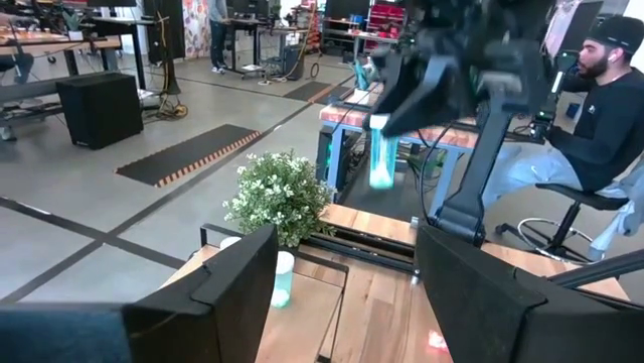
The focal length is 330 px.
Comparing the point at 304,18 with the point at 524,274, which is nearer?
the point at 524,274

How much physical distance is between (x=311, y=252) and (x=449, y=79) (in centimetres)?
47.6

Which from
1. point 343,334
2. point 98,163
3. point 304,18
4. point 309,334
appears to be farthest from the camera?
point 304,18

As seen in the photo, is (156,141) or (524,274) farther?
(156,141)

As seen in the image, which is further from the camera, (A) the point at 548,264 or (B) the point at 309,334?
(A) the point at 548,264

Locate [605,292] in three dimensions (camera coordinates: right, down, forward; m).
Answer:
(0.535, 0.206, 0.614)

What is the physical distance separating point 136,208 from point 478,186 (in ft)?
7.233

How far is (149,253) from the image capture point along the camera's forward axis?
1.781 meters

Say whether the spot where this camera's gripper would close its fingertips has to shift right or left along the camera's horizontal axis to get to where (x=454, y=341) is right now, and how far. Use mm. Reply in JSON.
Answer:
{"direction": "right", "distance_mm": 24}

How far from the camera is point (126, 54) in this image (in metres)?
3.892

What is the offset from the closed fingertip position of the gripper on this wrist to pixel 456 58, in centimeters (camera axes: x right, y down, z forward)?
(9.9, -12.2, 15.8)

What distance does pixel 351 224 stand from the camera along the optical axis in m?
0.766

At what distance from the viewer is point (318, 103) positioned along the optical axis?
4601 millimetres

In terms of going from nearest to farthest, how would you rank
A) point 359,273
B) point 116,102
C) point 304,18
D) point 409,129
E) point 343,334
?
point 409,129
point 343,334
point 359,273
point 116,102
point 304,18

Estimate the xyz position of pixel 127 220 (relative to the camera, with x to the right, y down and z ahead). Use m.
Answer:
(-1.232, 0.225, 2.028)

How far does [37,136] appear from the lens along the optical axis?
292.8 centimetres

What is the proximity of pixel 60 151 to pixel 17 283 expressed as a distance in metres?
1.627

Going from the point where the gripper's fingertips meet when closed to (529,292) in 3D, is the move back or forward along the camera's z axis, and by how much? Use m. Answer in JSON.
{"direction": "back", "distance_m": 0.046}

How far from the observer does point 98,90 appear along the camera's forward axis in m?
2.709

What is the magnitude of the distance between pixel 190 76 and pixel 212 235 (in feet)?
18.262

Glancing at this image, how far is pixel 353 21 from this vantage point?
17.566 feet

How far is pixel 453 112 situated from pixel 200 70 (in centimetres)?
611.6

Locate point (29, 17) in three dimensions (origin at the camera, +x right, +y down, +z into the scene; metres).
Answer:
(-2.608, -1.473, 2.868)

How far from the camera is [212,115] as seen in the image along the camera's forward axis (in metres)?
3.849

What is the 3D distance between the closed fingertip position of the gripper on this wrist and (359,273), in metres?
0.547

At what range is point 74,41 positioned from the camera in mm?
2802

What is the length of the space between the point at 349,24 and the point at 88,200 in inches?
185.28
